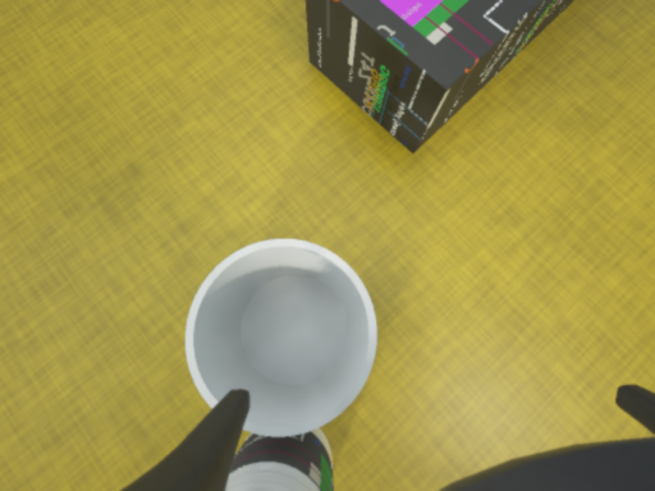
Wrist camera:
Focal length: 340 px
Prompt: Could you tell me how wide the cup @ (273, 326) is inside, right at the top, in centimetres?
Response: 6.1

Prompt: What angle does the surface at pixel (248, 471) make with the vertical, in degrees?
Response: 0

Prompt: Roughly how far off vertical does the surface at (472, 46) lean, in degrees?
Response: 90

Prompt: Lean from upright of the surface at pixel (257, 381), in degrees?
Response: 7

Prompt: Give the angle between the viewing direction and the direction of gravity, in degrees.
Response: 13

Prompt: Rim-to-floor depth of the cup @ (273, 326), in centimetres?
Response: 4.9

